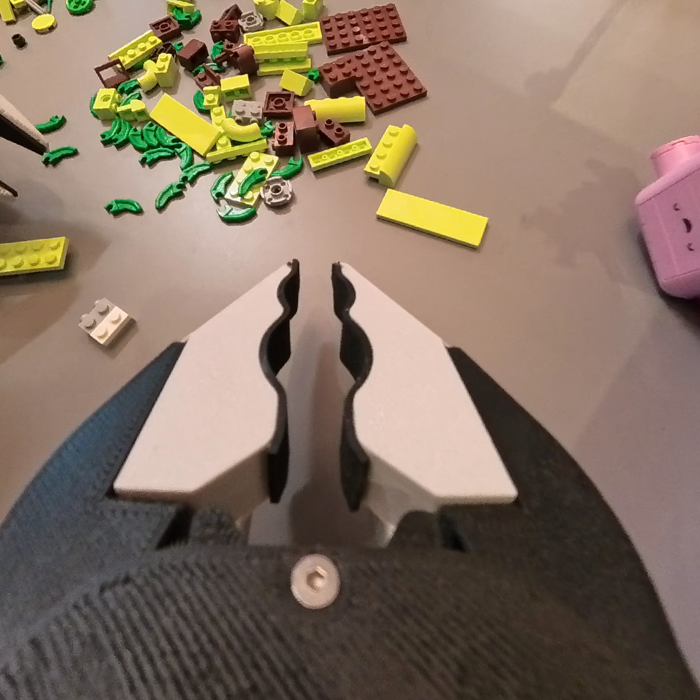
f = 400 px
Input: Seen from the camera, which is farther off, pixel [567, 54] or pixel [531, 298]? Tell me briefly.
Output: pixel [567, 54]
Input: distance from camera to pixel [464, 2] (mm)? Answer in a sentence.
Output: I'd estimate 231 mm.
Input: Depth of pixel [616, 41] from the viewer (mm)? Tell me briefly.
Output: Roughly 217 mm.
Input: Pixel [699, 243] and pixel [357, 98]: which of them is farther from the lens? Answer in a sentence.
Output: Pixel [357, 98] is more distant.
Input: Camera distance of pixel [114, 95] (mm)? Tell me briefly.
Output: 205 mm from the camera.
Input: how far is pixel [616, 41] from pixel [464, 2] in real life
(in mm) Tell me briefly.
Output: roughly 90 mm
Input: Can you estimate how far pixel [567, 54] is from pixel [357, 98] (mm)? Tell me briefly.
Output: Straight line: 123 mm.
